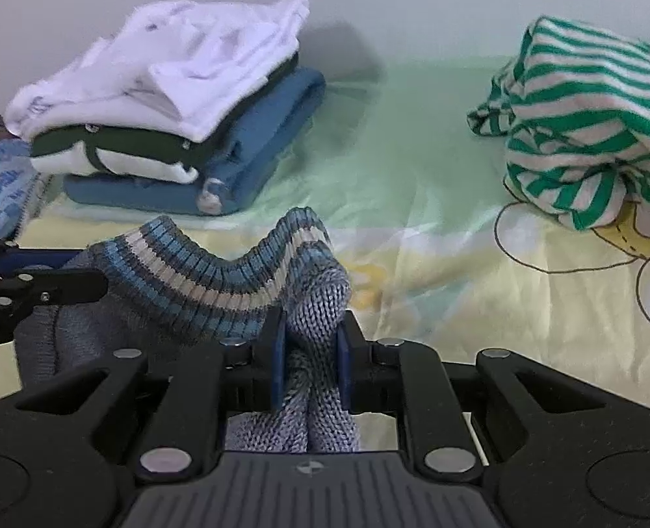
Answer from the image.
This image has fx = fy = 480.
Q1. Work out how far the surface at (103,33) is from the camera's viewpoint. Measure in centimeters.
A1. 56.0 centimeters

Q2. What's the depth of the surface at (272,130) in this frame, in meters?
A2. 0.378 meters

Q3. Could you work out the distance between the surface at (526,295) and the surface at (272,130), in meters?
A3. 0.240 meters

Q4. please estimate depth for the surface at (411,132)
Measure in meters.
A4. 0.374 meters

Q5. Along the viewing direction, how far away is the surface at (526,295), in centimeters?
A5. 23.6 centimeters

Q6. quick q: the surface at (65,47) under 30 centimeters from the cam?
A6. no

